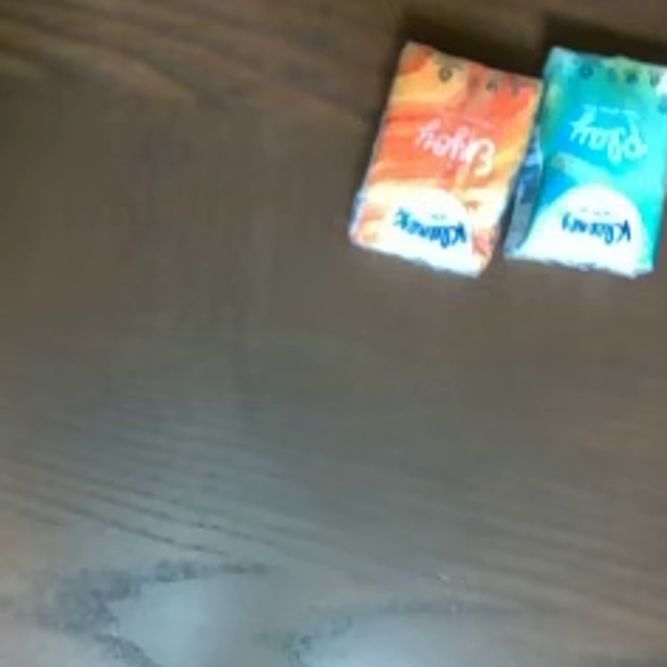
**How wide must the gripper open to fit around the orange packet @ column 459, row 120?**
5.1 cm

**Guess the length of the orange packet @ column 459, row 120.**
7.2 cm

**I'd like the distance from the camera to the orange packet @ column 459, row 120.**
33.0 cm

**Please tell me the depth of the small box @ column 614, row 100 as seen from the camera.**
32.4 cm

